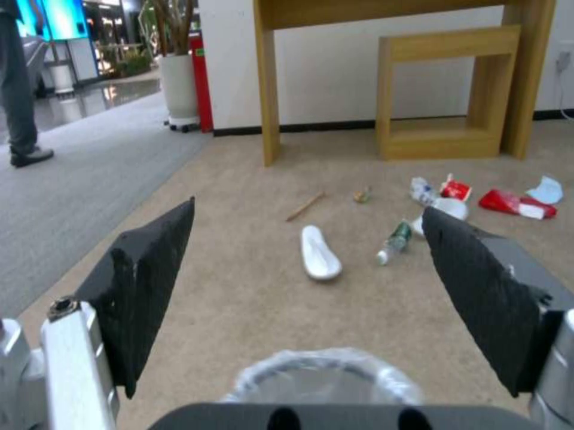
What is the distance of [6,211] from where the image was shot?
58.95 inches

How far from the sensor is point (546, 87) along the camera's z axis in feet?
6.156

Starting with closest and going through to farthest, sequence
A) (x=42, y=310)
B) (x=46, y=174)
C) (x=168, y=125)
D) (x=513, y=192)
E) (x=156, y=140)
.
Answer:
(x=42, y=310) → (x=513, y=192) → (x=46, y=174) → (x=156, y=140) → (x=168, y=125)

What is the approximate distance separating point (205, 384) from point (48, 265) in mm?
851

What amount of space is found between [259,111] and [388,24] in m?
0.987

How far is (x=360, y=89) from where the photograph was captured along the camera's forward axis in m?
2.049

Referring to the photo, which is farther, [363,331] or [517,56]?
[517,56]

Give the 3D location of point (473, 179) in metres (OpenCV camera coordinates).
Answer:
(0.833, -0.128, 1.311)

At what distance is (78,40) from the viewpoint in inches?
244.83

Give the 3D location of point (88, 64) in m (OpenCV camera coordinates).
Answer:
(-4.410, -2.523, 6.299)

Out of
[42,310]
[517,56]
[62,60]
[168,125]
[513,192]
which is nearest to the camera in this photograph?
[42,310]

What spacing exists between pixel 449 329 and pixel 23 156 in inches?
111.68

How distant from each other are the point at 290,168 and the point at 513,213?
99.3 centimetres

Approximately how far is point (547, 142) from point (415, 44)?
899 millimetres

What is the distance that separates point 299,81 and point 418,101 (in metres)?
0.835

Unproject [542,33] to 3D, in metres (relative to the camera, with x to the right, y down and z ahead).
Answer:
(1.131, -0.620, 1.302)

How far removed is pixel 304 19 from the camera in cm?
172.2

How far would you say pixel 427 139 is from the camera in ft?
4.965

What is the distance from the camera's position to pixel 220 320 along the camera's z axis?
0.779m

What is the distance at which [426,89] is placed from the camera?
6.472 feet

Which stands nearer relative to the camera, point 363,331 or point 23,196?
point 363,331

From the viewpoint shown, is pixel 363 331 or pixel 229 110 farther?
pixel 229 110

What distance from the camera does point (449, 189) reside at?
1156 millimetres
